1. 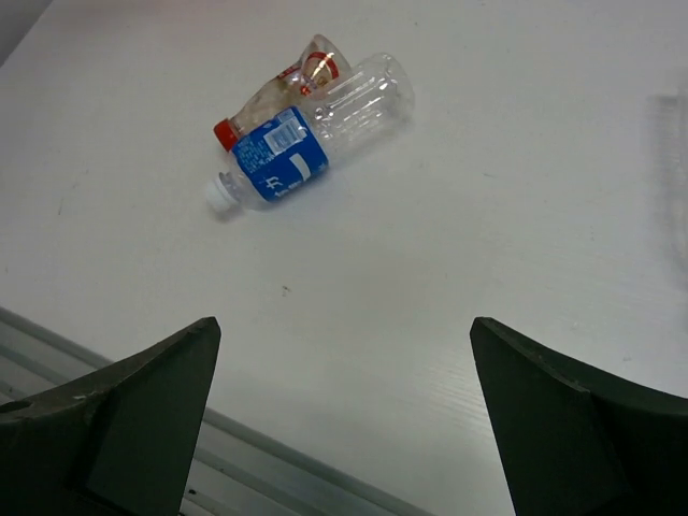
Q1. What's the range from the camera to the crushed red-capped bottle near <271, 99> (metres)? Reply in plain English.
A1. From the look of it, the crushed red-capped bottle near <271, 99> is 0.43 meters from the camera.

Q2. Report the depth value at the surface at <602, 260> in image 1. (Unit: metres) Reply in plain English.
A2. The surface at <602, 260> in image 1 appears at a camera distance of 0.33 meters.

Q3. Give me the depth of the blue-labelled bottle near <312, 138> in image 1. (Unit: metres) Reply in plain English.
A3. In camera coordinates, the blue-labelled bottle near <312, 138> in image 1 has a depth of 0.36 meters.

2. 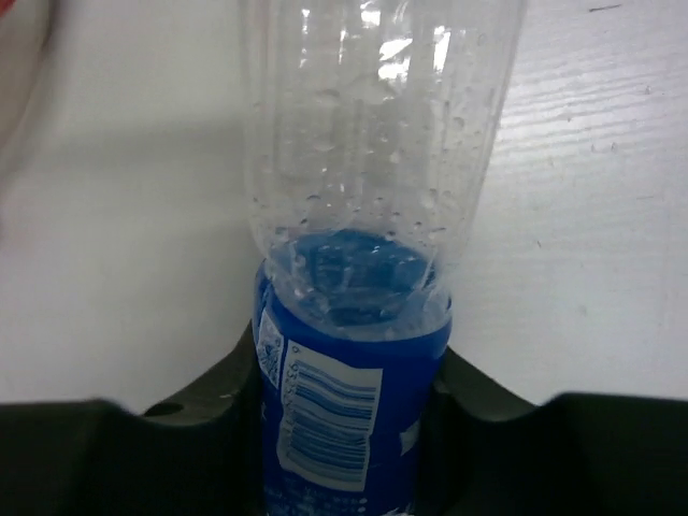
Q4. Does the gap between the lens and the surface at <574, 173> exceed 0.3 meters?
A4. no

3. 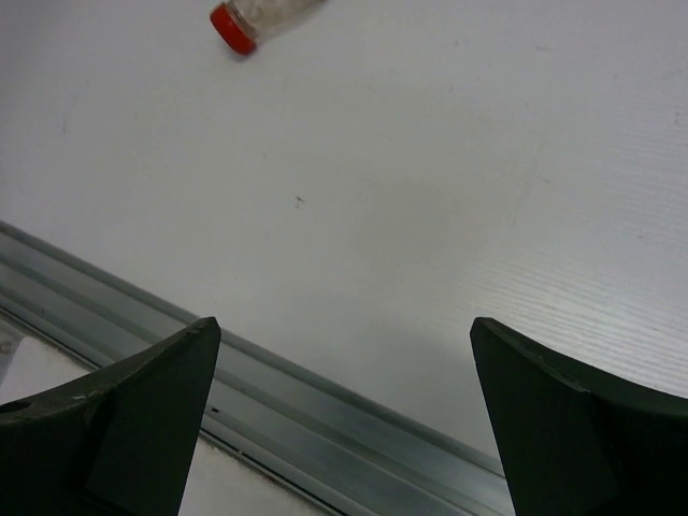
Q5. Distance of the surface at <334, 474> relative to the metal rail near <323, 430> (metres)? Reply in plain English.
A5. The actual distance between the metal rail near <323, 430> and the surface at <334, 474> is close to 0.03 meters.

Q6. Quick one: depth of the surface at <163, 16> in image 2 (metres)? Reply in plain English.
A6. The surface at <163, 16> in image 2 has a depth from the camera of 0.15 meters.

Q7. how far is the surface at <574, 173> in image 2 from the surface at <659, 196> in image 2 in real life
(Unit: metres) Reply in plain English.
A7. Taking depth into account, the surface at <659, 196> in image 2 and the surface at <574, 173> in image 2 are 0.03 meters apart.

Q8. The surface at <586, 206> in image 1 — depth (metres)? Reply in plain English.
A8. The image puts the surface at <586, 206> in image 1 at a depth of 0.34 meters.

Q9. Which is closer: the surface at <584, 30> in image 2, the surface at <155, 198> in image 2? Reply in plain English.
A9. Measured from the camera, the closer of the surface at <584, 30> in image 2 and the surface at <155, 198> in image 2 is the surface at <584, 30> in image 2.

